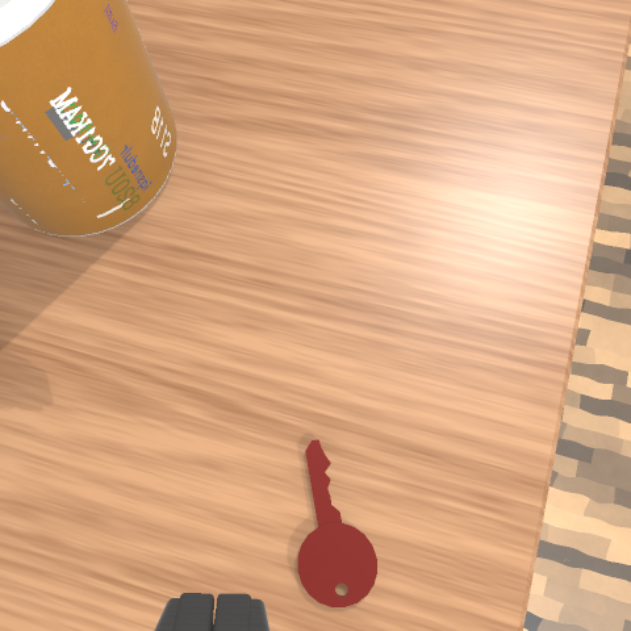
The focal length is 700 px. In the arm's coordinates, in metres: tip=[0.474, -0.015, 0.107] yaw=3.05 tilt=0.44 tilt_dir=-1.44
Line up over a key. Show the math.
Key: at (333, 546)
Where the gripper would land: (250, 586)
Error right in the picture ≈ 0.026 m
Error up in the picture ≈ 0.013 m
Picture right, in the arm's axes = (cos(yaw), sin(yaw)) = (cos(3.05), sin(3.05)) = (-0.996, 0.091)
Picture up, in the arm's axes = (-sin(yaw), cos(yaw)) = (-0.091, -0.996)
Move = error right × picture right + error up × picture up = 0.026 × (-0.996, 0.091) + 0.013 × (-0.091, -0.996) = (-0.027, -0.011) m
Target = tip + move = (0.474, -0.015) + (-0.027, -0.011) = (0.447, -0.026) m
Distance to move = √((-0.027)² + (-0.011)²) = 0.029 m
Already lined up (within 0.02 m)? 0.029 ≥ 0.02, so no
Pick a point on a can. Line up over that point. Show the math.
Can: at (21, 97)
Where the gripper would land: (250, 586)
Error right in the picture ≈ -0.052 m
Error up in the picture ≈ 0.125 m
Picture right, in the arm's axes = (cos(yaw), sin(yaw)) = (cos(3.05), sin(3.05)) = (-0.996, 0.091)
Picture up, in the arm's axes = (-sin(yaw), cos(yaw)) = (-0.091, -0.996)
Move = error right × picture right + error up × picture up = -0.052 × (-0.996, 0.091) + 0.125 × (-0.091, -0.996) = (0.040, -0.129) m
Target = tip + move = (0.474, -0.015) + (0.040, -0.129) = (0.514, -0.144) m
Distance to move = √(0.040² + (-0.129)²) = 0.135 m
Already lined up (within 0.02 m)? 0.135 ≥ 0.02, so no
